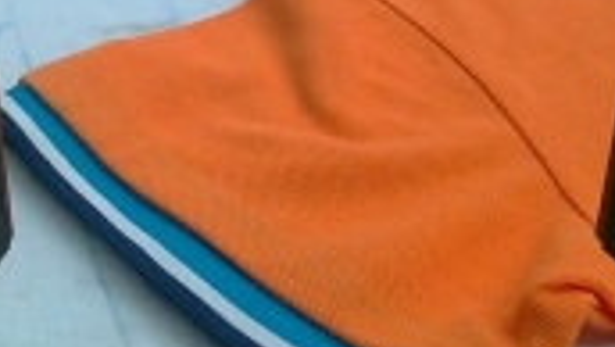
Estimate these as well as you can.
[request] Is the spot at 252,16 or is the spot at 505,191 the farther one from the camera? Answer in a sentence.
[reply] The spot at 252,16 is the more distant one.
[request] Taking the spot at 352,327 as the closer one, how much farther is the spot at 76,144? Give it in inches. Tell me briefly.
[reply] 1.3 inches behind.
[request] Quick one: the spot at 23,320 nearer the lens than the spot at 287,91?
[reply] yes
